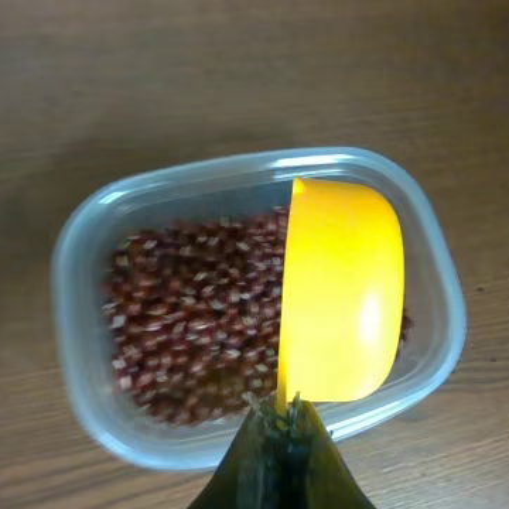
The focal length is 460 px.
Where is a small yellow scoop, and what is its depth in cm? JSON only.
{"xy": [341, 318], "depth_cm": 9.7}
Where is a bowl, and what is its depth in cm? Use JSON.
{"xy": [233, 185], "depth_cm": 20.3}
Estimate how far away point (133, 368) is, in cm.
18.7
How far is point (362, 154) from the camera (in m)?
0.210
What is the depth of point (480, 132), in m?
0.324
